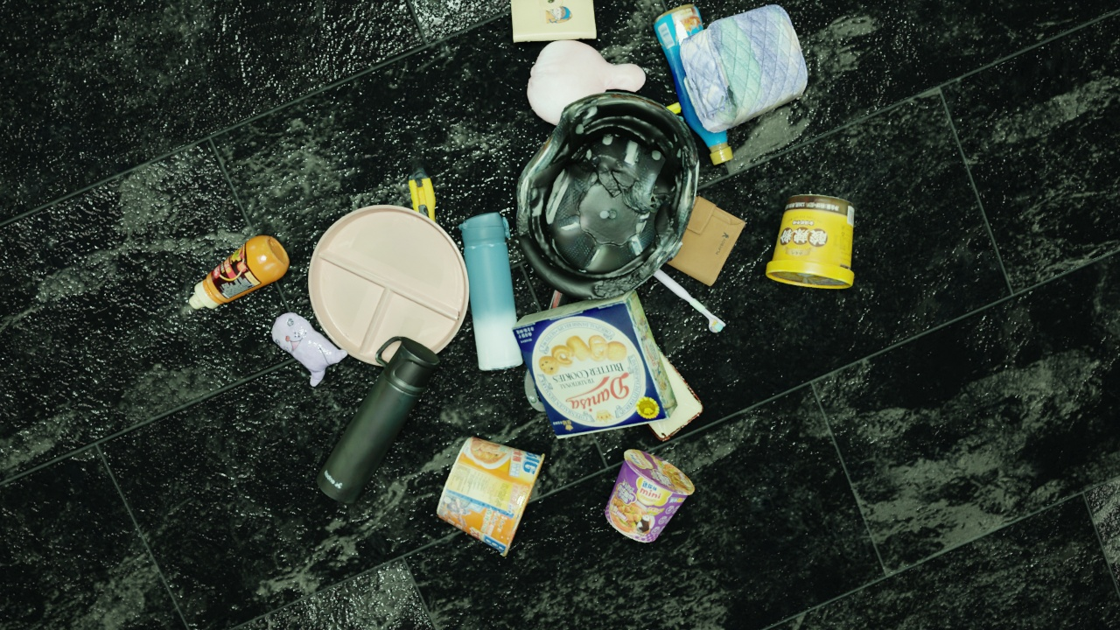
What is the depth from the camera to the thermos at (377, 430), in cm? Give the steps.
Opposite edges: (415, 341), (332, 499)
True size across the view ≈ 25.2 cm
Size in pixels = √((415 - 332)² + (499 - 341)²) = 178 px
Focal length ≈ 800 px
Distance = focal length × true size / size in pixels = 800 × 25.2 / 178 = 113.3 cm
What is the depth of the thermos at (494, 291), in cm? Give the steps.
Opposite edges: (483, 213), (504, 369)
True size across the view ≈ 22.4 cm
Size in pixels = √((504 - 483)² + (369 - 213)²) = 157 px
Distance = focal length × true size / size in pixels = 800 × 22.4 / 157 = 114.1 cm
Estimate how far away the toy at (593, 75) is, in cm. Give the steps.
Opposite edges: (533, 110), (639, 66)
True size across the view ≈ 16.1 cm
Size in pixels = √((639 - 533)² + (110 - 66)²) = 115 px
Distance = focal length × true size / size in pixels = 800 × 16.1 / 115 = 112.0 cm
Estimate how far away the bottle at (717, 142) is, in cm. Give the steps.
Opposite edges: (672, 9), (721, 163)
True size across the view ≈ 22.8 cm
Size in pixels = √((721 - 672)² + (163 - 9)²) = 162 px
Distance = focal length × true size / size in pixels = 800 × 22.8 / 162 = 112.6 cm
